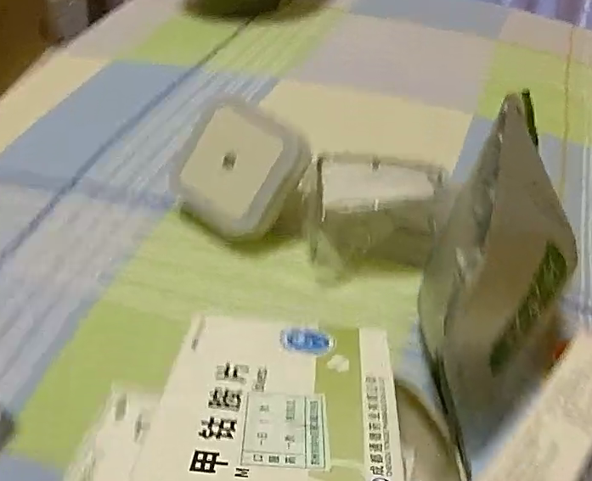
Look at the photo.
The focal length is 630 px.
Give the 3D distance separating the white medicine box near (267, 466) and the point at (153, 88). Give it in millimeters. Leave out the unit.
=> 394
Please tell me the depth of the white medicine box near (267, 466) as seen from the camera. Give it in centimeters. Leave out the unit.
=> 13.3
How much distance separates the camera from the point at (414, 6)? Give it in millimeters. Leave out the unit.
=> 632
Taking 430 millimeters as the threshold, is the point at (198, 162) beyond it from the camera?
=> No.
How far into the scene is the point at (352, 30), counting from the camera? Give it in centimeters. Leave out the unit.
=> 56.8
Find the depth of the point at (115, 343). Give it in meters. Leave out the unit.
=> 0.282
